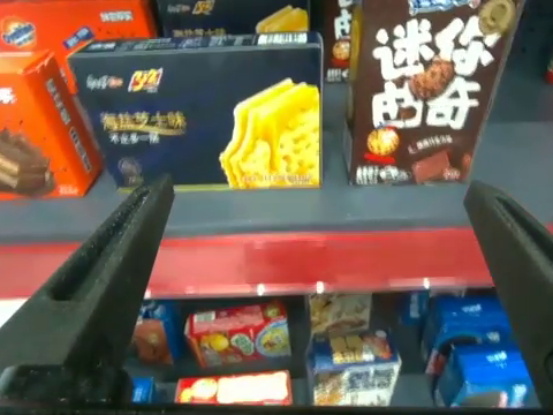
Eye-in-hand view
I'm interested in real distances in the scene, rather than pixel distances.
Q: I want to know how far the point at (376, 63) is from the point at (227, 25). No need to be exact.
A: 25 cm
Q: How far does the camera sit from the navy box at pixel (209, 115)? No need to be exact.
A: 26 cm
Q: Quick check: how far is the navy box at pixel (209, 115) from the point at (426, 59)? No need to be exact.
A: 14 cm
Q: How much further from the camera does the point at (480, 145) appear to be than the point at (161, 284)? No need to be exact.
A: 5 cm
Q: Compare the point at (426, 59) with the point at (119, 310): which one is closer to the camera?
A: the point at (119, 310)
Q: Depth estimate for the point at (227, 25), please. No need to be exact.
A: 42 cm
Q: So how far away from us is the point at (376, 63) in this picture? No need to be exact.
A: 23 cm
